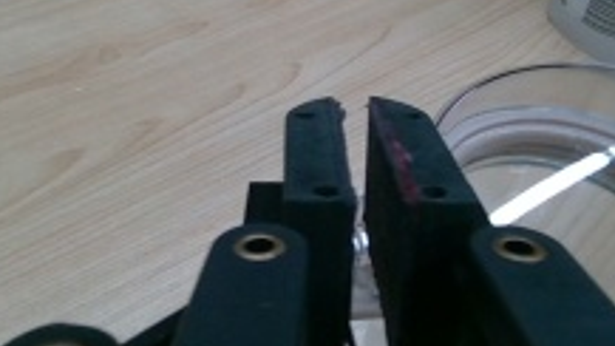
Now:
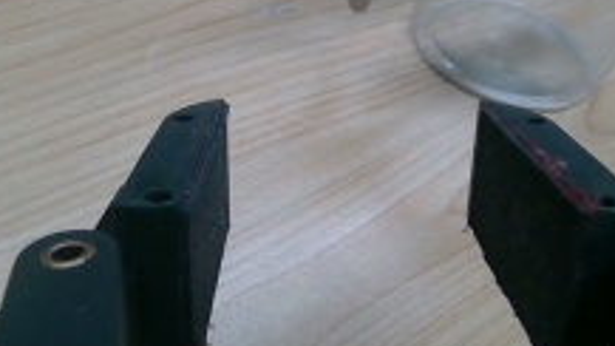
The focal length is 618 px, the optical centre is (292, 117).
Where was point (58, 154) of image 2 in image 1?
out of view
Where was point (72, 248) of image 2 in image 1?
on the gripper
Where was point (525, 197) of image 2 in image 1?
on the gripper
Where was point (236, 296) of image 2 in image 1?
out of view
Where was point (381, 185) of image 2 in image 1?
out of view
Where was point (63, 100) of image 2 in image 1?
out of view
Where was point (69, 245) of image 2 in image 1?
on the gripper
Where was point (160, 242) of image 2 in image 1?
on the gripper
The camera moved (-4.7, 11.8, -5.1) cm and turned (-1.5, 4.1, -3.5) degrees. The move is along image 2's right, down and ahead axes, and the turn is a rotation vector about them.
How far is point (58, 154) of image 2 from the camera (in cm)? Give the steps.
Same point in image 1: out of view, so can't triangulate
Depth by eye ~ 17.9 cm
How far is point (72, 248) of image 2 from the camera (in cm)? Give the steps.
Same point in image 1: it moves with the camera, so can't triangulate
Depth by eye ~ 6.8 cm
